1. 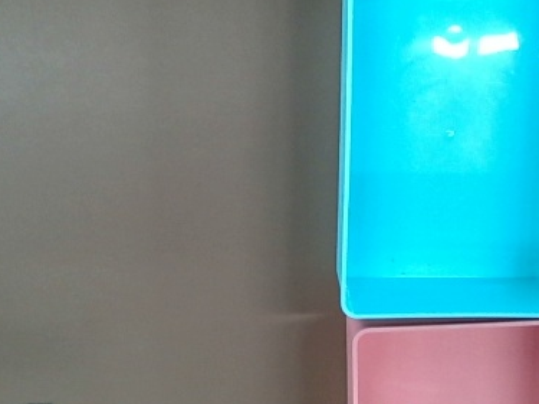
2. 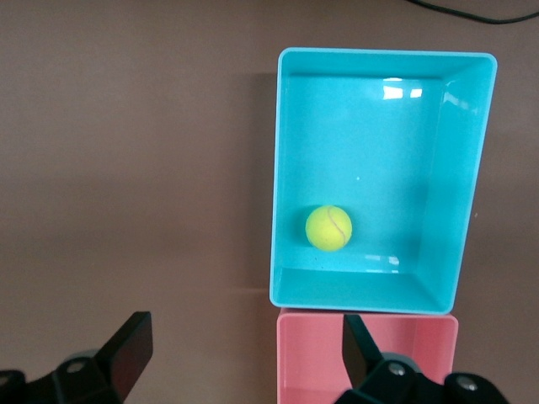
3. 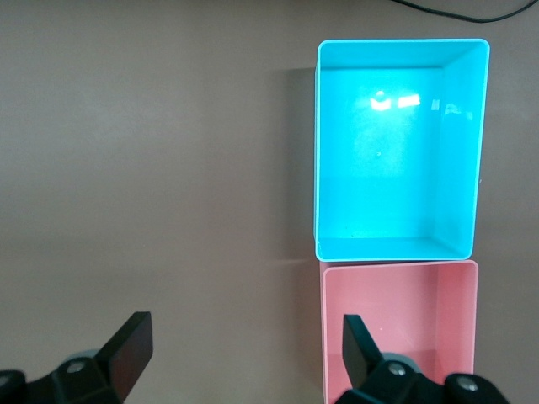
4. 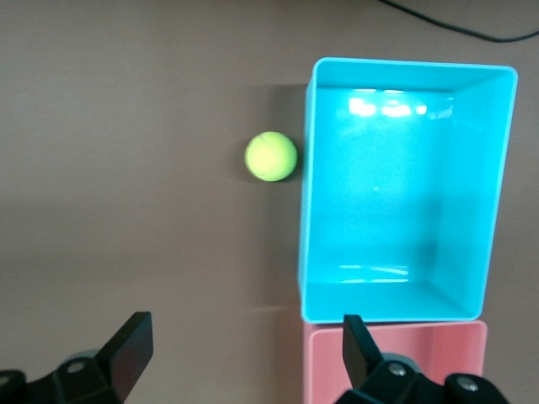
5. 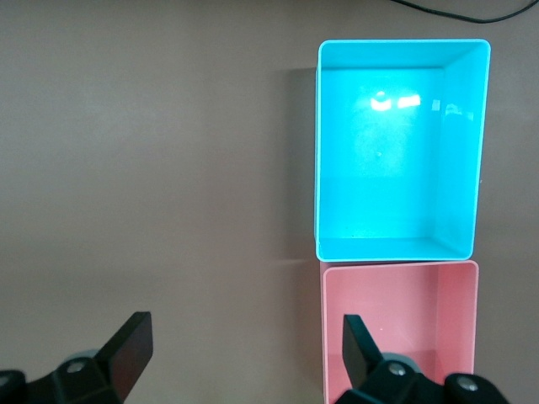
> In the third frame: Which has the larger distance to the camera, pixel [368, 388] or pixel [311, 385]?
pixel [311, 385]
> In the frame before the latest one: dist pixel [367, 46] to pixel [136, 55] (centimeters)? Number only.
32.1
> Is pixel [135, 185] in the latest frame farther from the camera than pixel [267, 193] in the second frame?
Yes.
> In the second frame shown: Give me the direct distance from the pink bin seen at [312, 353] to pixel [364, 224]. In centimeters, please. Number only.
24.4
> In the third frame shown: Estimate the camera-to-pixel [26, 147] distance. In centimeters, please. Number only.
57.3
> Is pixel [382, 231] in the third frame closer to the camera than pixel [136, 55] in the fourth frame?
No.
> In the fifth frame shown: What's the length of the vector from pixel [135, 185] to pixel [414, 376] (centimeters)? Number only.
56.6
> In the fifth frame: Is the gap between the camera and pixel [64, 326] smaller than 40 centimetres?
No.
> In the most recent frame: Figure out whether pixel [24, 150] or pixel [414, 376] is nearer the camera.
pixel [414, 376]
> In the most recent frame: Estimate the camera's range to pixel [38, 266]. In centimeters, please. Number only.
60.4
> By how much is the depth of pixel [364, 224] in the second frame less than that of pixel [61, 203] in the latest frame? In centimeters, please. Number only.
8.1
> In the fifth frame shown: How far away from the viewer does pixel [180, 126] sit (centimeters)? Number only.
56.7
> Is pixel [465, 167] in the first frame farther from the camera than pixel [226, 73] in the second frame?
Yes.
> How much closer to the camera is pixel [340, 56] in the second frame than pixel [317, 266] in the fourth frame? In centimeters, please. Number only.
13.4
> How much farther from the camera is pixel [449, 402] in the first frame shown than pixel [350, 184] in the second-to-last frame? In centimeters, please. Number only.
11.7
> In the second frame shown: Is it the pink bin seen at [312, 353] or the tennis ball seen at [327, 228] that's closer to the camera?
tennis ball
